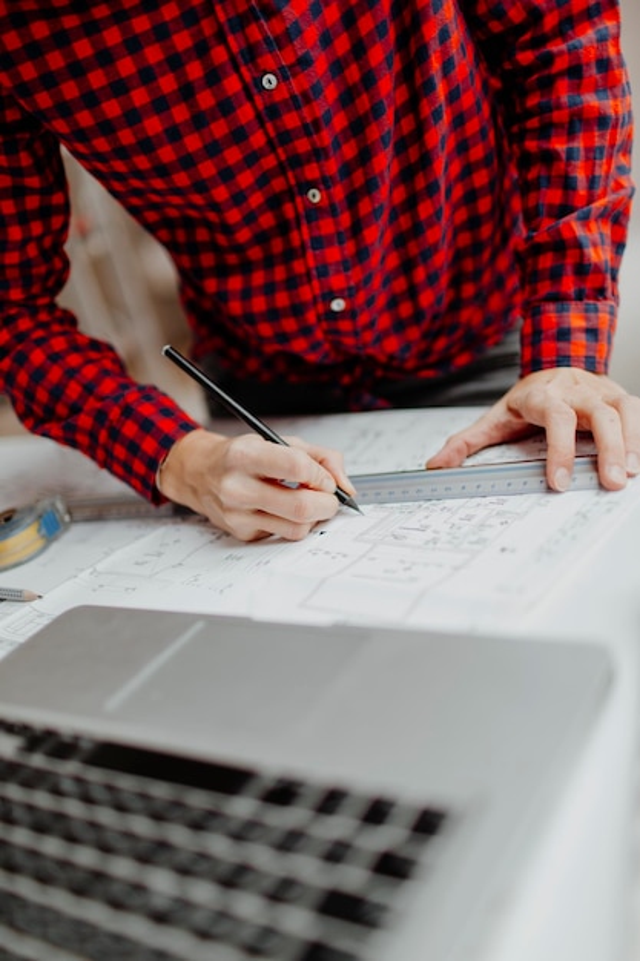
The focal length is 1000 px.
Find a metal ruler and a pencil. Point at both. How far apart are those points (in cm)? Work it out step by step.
Metal ruler: at (379, 490), depth ≈ 65.5 cm
Pencil: at (240, 410), depth ≈ 66.4 cm
Difference across the image ≈ 10.6 cm
Depth difference = 66.4 − 65.5 = 0.9 cm
Distance = √(difference across the image² + depth difference²) = √(10.6² + 0.9²) = 10.6 cm
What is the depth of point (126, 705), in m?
0.47
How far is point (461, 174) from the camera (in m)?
0.77
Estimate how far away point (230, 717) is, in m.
0.44
